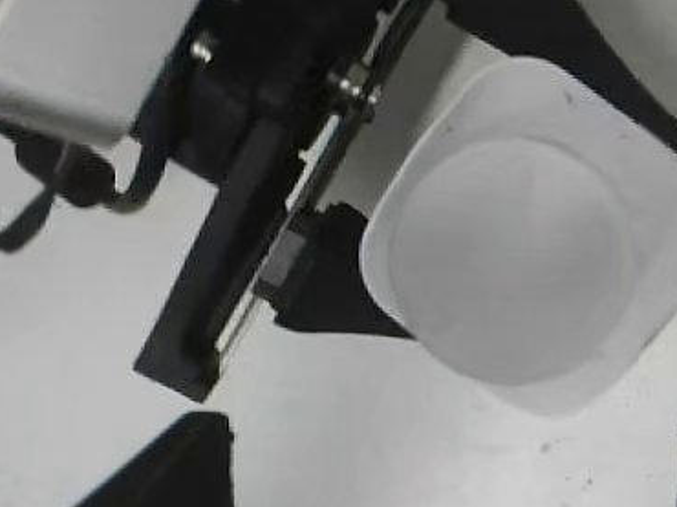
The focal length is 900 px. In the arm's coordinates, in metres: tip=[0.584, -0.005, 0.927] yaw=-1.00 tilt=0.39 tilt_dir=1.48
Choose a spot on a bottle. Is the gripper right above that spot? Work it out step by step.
Bottle: pixel (672, 258)
Spot straight below the gripper: (511, 405)
Gap right in the image ≈ 0.023 m
Gap up in the image ≈ 0.021 m
Image right, in the arm's axes = (cos(yaw), sin(yaw)) = (cos(-1.00), sin(-1.00)) = (0.540, -0.841)
Image up, in the arm's axes = (-sin(yaw), cos(yaw)) = (0.841, 0.540)
Move = gap right * image right + gap up * image up = 0.023 * (0.540, -0.841) + 0.021 * (0.841, 0.540) = (0.030, -0.008) m
New position = tip + move = (0.584, -0.005) + (0.030, -0.008) = (0.614, -0.013) m
Distance to move = sqrt(0.030^2 + (-0.008)^2) = 0.031 m
Lined up (within 0.02 m)? 0.031 >= 0.02, so no
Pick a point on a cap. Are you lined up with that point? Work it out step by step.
Cap: pixel (518, 238)
Spot straight below the gripper: (511, 405)
Gap right in the image ≈ 0.001 m
Gap up in the image ≈ 0.028 m
Image right, in the arm's axes = (cos(yaw), sin(yaw)) = (cos(-1.00), sin(-1.00)) = (0.540, -0.841)
Image up, in the arm's axes = (-sin(yaw), cos(yaw)) = (0.841, 0.540)
Move = gap right * image right + gap up * image up = 0.001 * (0.540, -0.841) + 0.028 * (0.841, 0.540) = (0.024, 0.014) m
New position = tip + move = (0.584, -0.005) + (0.024, 0.014) = (0.608, 0.009) m
Distance to move = sqrt(0.024^2 + 0.014^2) = 0.028 m
Lined up (within 0.02 m)? 0.028 >= 0.02, so no
